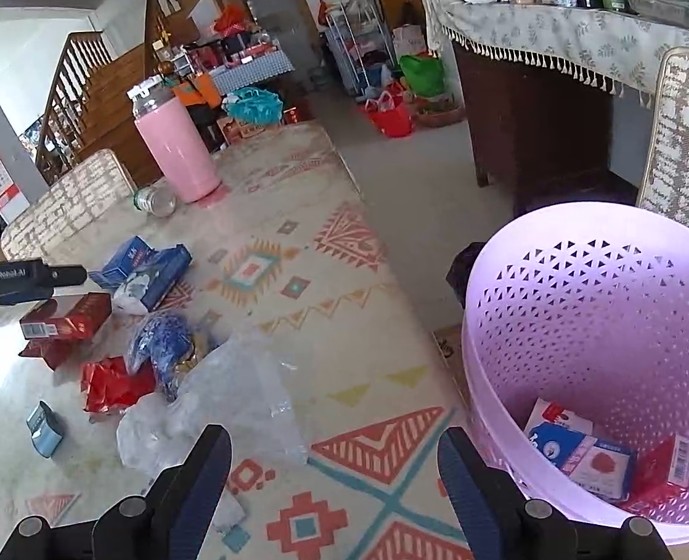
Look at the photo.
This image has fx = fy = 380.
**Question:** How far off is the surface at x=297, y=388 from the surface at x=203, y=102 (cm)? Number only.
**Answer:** 280

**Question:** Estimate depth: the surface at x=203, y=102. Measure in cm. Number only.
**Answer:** 242

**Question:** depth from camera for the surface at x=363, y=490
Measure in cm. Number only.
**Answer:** 15

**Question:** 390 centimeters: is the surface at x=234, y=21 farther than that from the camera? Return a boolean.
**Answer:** false

